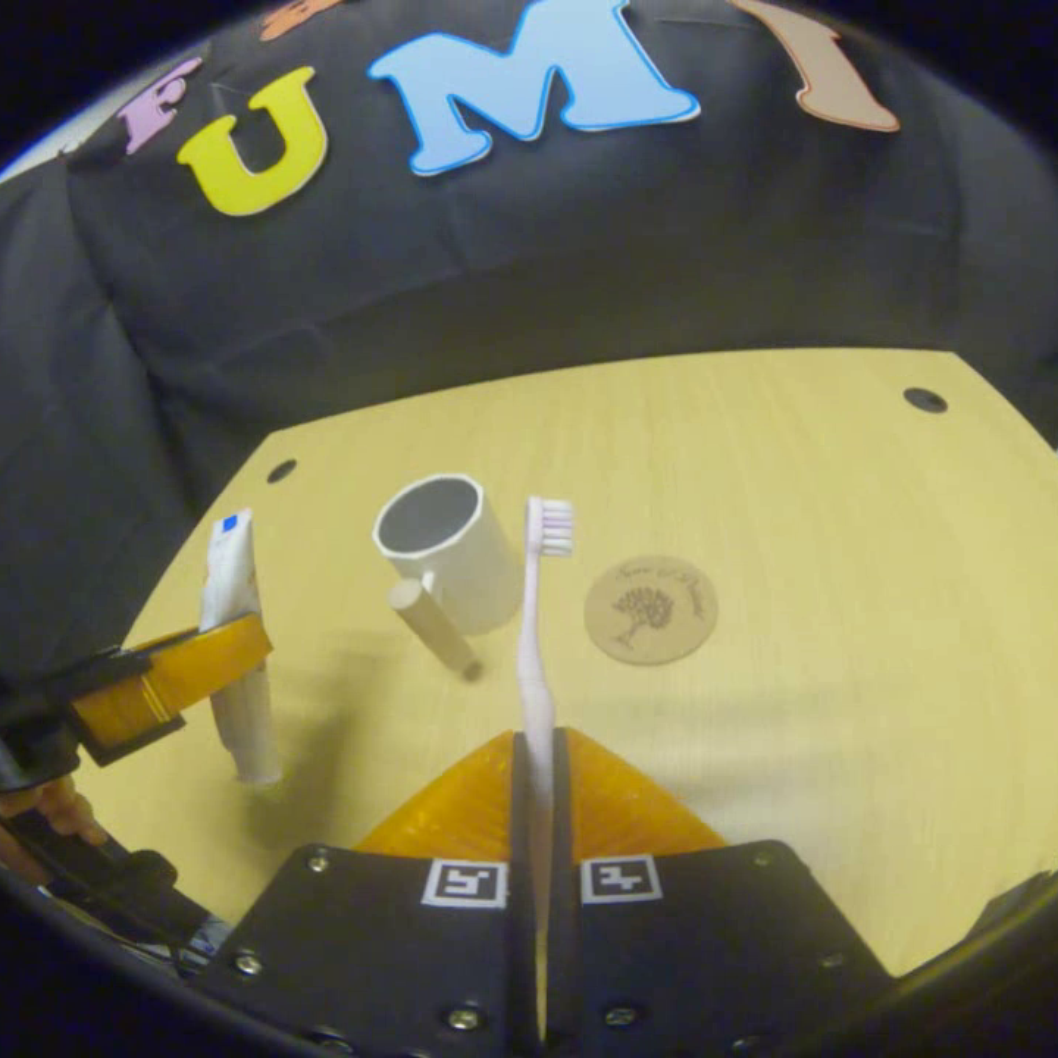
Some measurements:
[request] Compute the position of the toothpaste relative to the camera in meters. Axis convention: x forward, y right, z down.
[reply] [0.195, -0.155, 0.095]
